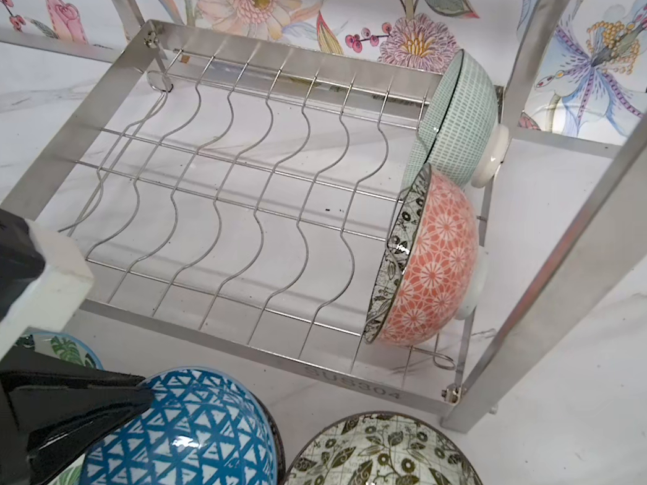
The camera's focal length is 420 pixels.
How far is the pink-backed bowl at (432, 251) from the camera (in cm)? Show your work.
Physical size ≈ 9.0 cm
Opposite edges: (409, 344), (457, 186)
Size in pixels = √((457 - 409)² + (344 - 186)²) = 165 px
Depth = focal length · physical size / size in pixels = 420 · 9.0 / 165 = 22.9 cm
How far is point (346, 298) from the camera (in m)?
0.353
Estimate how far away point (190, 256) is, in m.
0.373
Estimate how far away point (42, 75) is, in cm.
49.2
